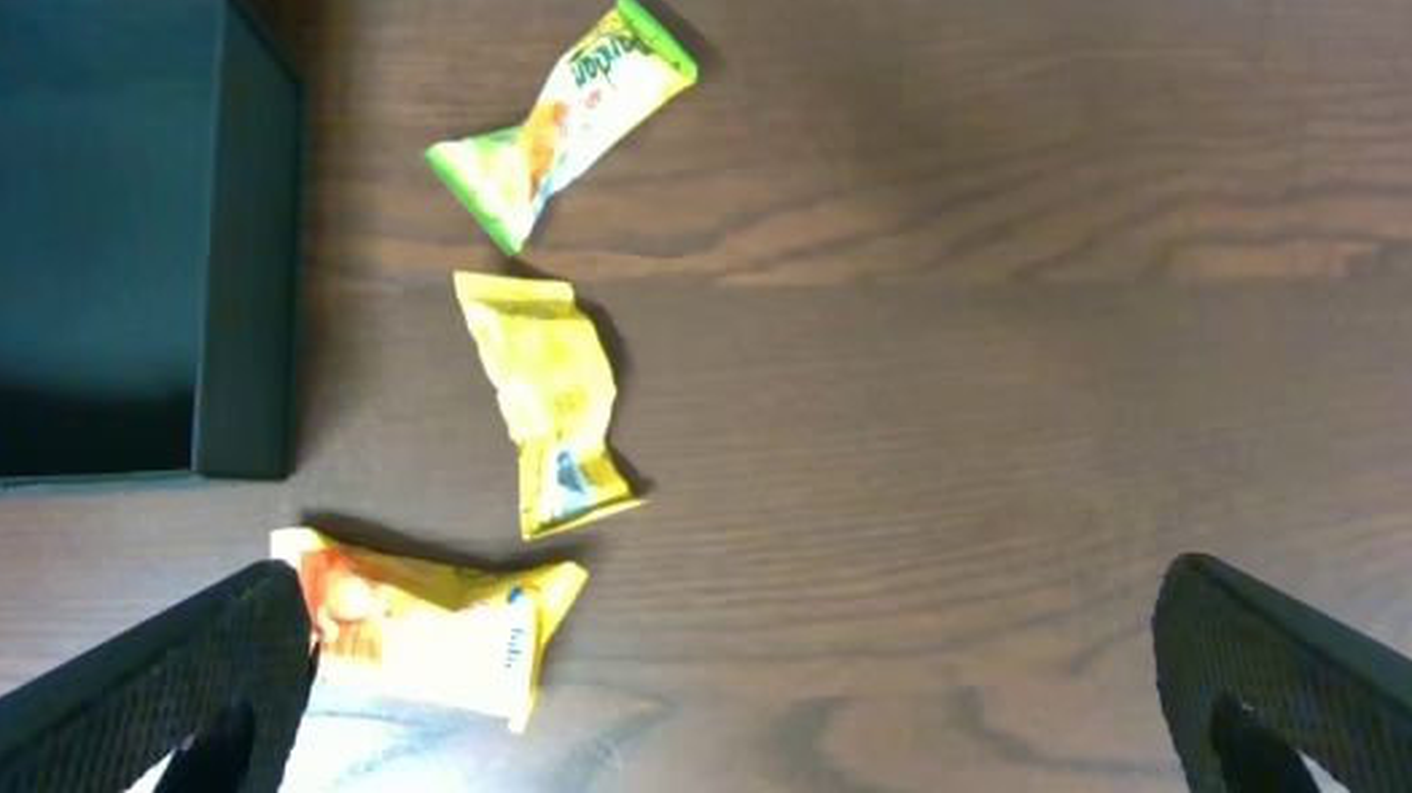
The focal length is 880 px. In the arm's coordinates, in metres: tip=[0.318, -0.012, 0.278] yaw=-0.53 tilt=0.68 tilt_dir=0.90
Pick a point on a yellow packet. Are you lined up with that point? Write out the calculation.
Yellow packet: pixel (539, 340)
Going straight down, the gripper lands at: (642, 549)
Error right in the picture ≈ -0.046 m
Error up in the picture ≈ 0.082 m
Picture right, in the arm's axes = (cos(yaw), sin(yaw)) = (cos(-0.53), sin(-0.53)) = (0.863, -0.506)
Picture up, in the arm's axes = (-sin(yaw), cos(yaw)) = (0.506, 0.863)
Move = error right × picture right + error up × picture up = -0.046 × (0.863, -0.506) + 0.082 × (0.506, 0.863) = (0.002, 0.094) m
Target = tip + move = (0.318, -0.012) + (0.002, 0.094) = (0.320, 0.082) m
Distance to move = √(0.002² + 0.094²) = 0.094 m
Lined up (within 0.02 m)? 0.094 ≥ 0.02, so no
